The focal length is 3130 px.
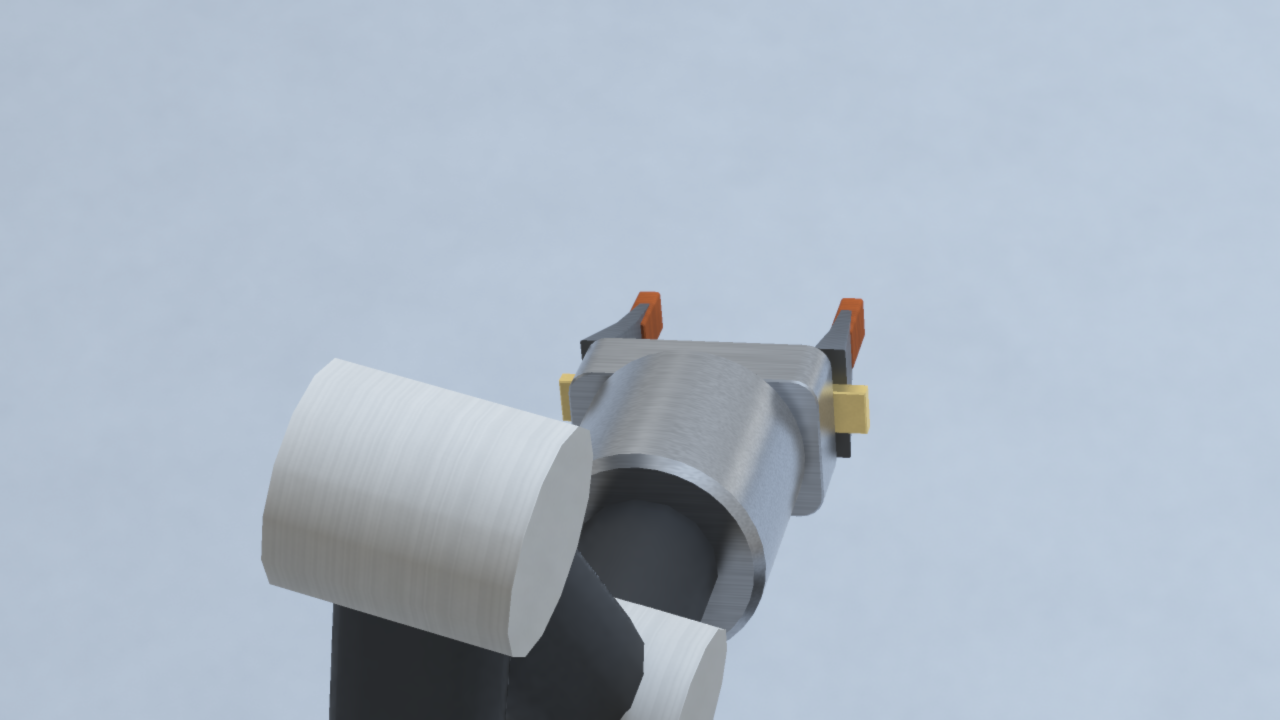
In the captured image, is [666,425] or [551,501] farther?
[666,425]

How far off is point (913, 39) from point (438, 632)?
104.1 centimetres

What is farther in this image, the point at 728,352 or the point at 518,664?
the point at 728,352

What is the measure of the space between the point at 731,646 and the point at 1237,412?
11.52 inches

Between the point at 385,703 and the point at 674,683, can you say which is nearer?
the point at 385,703

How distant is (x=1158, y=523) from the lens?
4.869ft

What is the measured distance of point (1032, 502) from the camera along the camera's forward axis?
1491 mm

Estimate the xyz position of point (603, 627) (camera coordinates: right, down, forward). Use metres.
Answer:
(-0.009, 0.069, 0.801)

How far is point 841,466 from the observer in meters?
1.504

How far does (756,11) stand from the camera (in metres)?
1.731

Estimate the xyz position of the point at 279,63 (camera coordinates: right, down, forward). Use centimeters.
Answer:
(-19.5, -16.0, 169.2)

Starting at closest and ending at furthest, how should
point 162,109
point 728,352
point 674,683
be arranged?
point 674,683 → point 728,352 → point 162,109

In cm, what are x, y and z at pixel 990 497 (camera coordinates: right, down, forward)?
(16.7, 6.6, 149.3)

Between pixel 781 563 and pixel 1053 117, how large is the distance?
0.349 metres

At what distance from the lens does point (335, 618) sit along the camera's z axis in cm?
75.1

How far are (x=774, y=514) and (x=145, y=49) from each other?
850 mm

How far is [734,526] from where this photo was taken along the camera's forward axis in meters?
0.914

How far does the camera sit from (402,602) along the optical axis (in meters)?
0.717

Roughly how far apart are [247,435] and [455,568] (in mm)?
815

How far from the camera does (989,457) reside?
1510 mm

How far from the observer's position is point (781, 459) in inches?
37.41

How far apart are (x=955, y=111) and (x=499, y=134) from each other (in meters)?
0.245

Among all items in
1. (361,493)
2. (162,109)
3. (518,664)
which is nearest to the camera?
(361,493)
